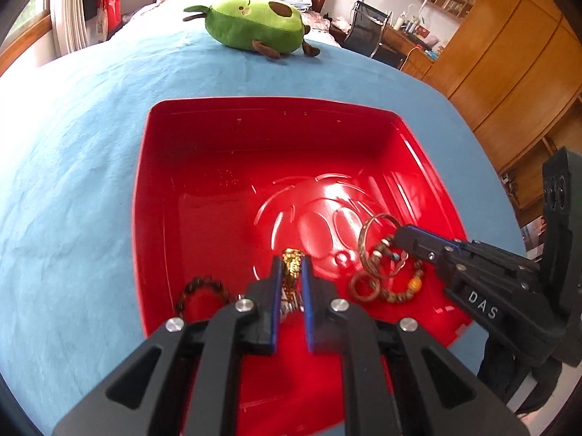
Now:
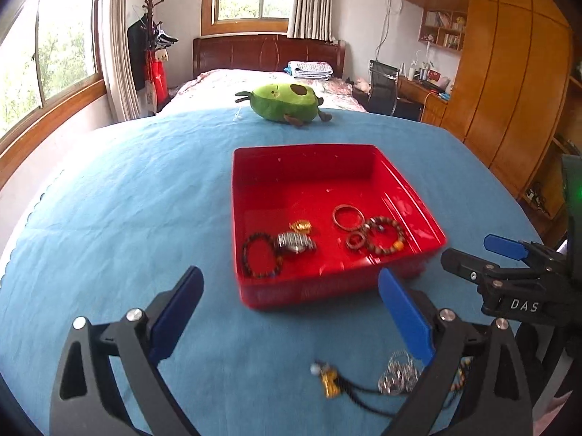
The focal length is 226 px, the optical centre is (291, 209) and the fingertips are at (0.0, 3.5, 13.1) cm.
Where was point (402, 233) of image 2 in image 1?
[420, 263]
